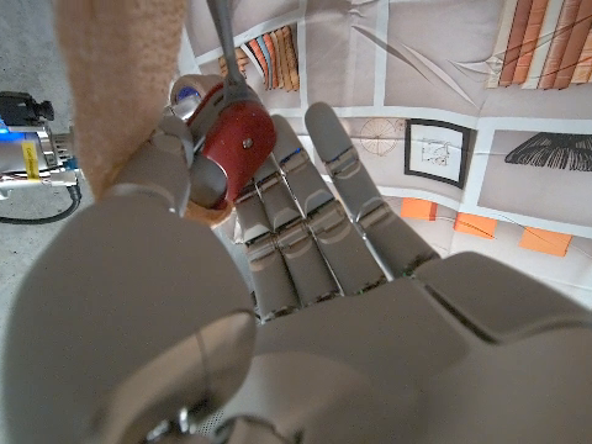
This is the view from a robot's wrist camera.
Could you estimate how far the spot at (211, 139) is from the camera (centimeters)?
11.1cm
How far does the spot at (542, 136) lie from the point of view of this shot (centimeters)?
40.0cm
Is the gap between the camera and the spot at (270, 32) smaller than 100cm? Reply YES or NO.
YES
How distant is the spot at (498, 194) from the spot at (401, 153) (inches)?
6.6in
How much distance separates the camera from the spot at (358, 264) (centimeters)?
10.4cm
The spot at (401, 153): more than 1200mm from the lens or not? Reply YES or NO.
NO
